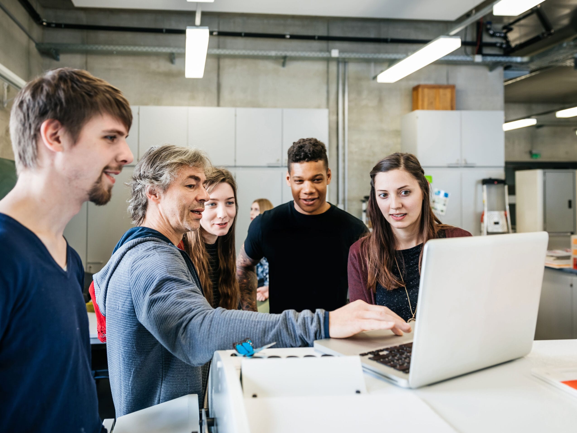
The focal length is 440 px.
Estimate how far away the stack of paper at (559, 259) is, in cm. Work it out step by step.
Opposite edges: (545, 258), (571, 258)
True size ≈ 26.7 cm
Apparent size = 571 − 545 = 26 px
Depth = focal length × true size ÷ apparent size = 440 × 26.7 ÷ 26 = 451.8 cm
